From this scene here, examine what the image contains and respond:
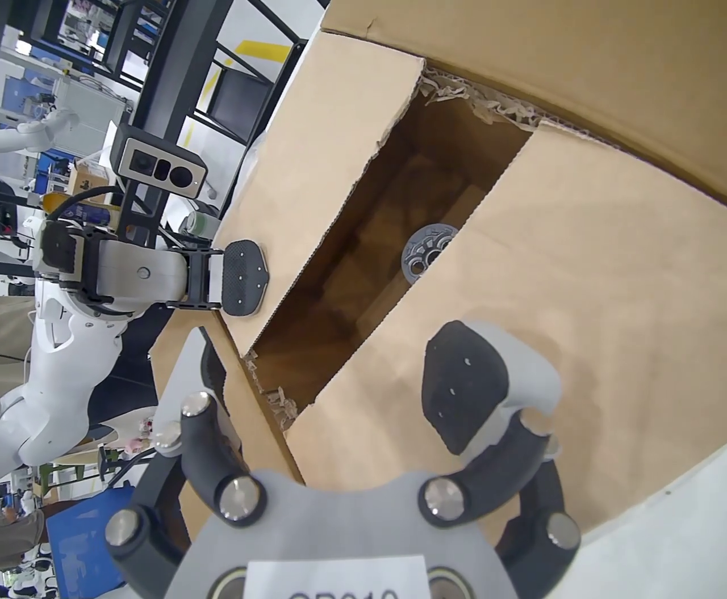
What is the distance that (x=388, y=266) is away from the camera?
12.75 inches

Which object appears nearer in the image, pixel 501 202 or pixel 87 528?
pixel 501 202

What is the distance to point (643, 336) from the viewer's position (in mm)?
81

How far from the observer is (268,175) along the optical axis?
0.21 metres

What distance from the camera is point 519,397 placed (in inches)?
2.89

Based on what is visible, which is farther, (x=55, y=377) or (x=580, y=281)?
(x=55, y=377)

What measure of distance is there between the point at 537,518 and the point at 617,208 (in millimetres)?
99

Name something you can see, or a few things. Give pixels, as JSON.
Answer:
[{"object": "grey perforated disc", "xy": [427, 254]}]

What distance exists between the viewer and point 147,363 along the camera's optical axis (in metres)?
0.77

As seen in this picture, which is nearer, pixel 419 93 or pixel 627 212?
pixel 627 212

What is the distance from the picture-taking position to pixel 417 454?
0.12m

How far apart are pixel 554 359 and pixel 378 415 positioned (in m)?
0.08

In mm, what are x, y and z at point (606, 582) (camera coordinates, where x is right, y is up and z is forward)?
(202, -223, 189)

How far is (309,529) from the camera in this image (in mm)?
55

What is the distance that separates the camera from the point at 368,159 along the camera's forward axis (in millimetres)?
155

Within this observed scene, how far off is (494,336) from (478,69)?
12.2 cm

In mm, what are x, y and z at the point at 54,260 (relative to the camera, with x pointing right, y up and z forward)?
(-161, 23, 138)

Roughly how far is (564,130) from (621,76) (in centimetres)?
2.4
